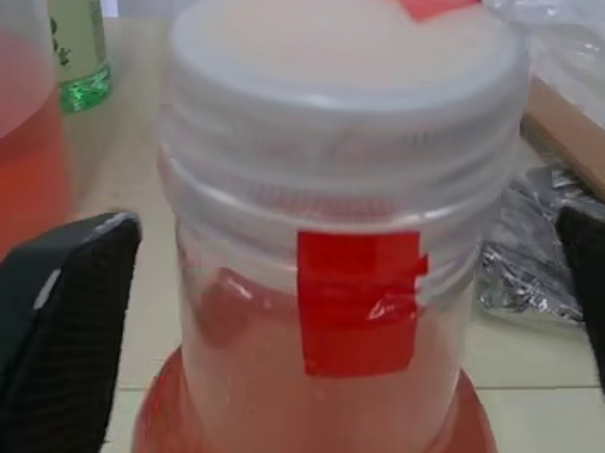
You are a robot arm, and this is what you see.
dist point (x=575, y=57) to the white cap @ (x=341, y=60)?
A: 18.7 centimetres
B: 70.2 centimetres
C: 29.0 centimetres
D: 45.2 centimetres
D
the camera and the white cap @ (x=341, y=60) less than 3 centimetres apart?
A: Yes
B: No
B
Need the closer of point (x=50, y=159) and point (x=188, y=57) to the camera.
A: point (x=50, y=159)
B: point (x=188, y=57)
B
Give the depth of point (x=575, y=57) relative to the camera.
A: 25.4 centimetres
B: 46.2 centimetres
B
dist point (x=290, y=200) to point (x=452, y=305)?
A: 0.7 centimetres
B: 1.5 centimetres
C: 3.0 centimetres
C
What's the depth of point (x=505, y=162) in this frame?
A: 2.0 centimetres
B: 7.0 centimetres
C: 1.1 centimetres
D: 3.8 centimetres
B
How far does point (x=36, y=256) lie from the point of view of this shot?
A: 7.4 centimetres
B: 4.4 centimetres
A
What's the distance to point (x=290, y=200) from the camera position?
A: 11.8 centimetres
B: 6.3 centimetres
B
